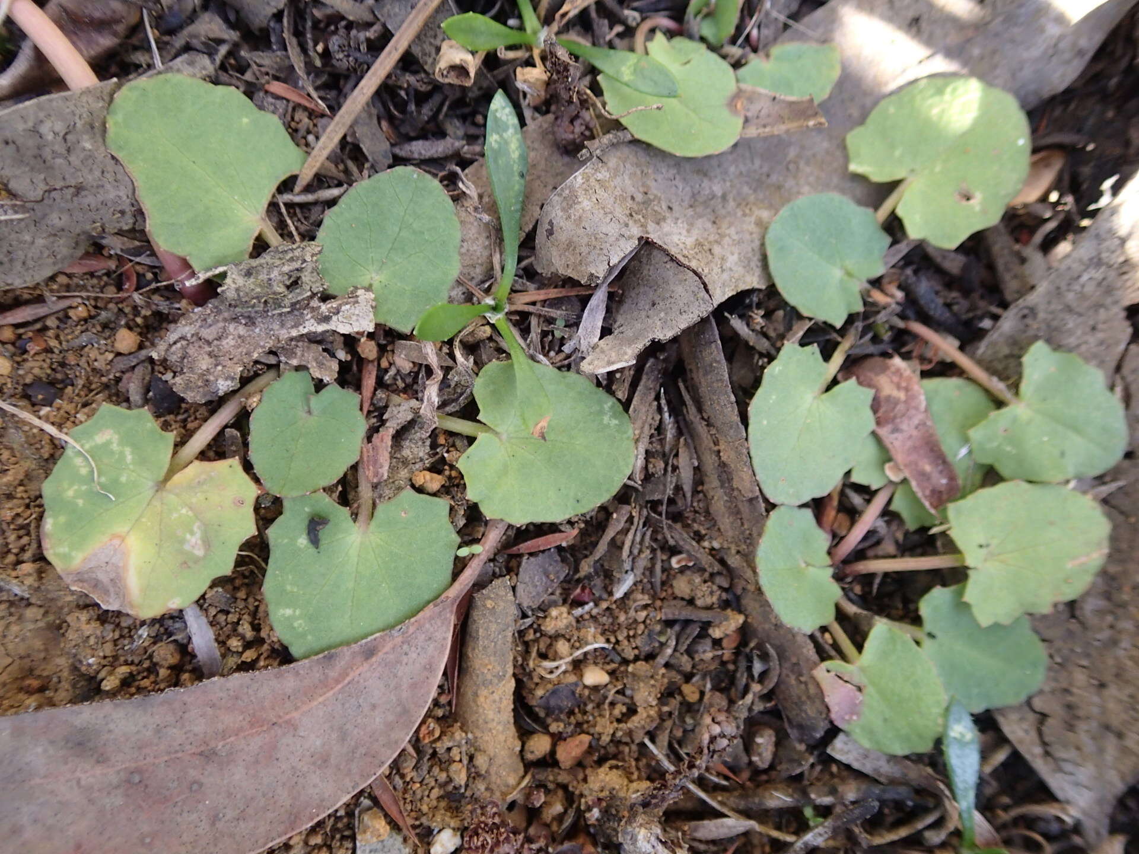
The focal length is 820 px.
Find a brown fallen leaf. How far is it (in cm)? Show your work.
Location: (908, 428)
Edge pixels: (872, 356), (944, 504)
Apparent span = sqrt((944 - 872)^2 + (504 - 356)^2) = 165 px
Real span ≈ 2.7 cm
Depth = focal length * real span / apparent span = 820 * 2.7 / 165 = 13.4 cm
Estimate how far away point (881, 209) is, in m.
0.137
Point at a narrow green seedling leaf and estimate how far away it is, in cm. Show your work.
Location: (507, 182)
Edge pixels: (500, 89), (505, 305)
Apparent span = sqrt((505 - 500)^2 + (305 - 89)^2) = 216 px
Real span ≈ 3.3 cm
Depth = focal length * real span / apparent span = 820 * 3.3 / 216 = 12.5 cm
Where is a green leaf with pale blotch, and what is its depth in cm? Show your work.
Location: (142, 516)
Edge pixels: (49, 477), (234, 555)
Apparent span = sqrt((234 - 49)^2 + (555 - 477)^2) = 201 px
Real span ≈ 2.9 cm
Depth = focal length * real span / apparent span = 820 * 2.9 / 201 = 11.8 cm
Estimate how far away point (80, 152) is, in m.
0.117
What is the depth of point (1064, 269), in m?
0.136
